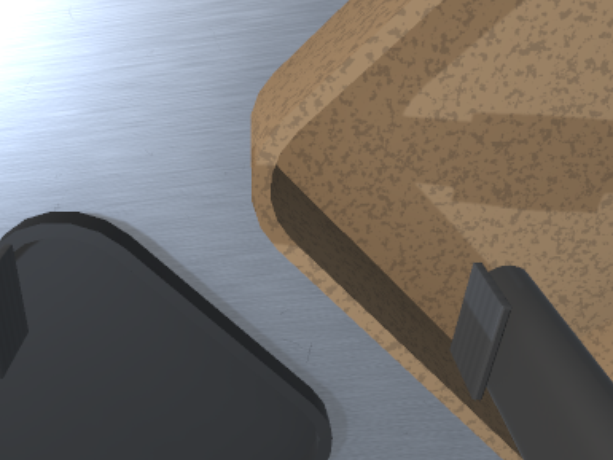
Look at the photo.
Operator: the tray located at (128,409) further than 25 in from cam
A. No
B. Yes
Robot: A
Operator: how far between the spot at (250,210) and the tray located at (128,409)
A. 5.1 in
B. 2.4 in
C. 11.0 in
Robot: A
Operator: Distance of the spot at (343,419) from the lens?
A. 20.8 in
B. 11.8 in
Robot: B
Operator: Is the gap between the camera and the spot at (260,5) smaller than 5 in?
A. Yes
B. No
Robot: B
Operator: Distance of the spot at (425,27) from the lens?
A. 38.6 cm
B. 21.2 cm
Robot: B
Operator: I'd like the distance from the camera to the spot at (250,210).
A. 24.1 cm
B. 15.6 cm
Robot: A
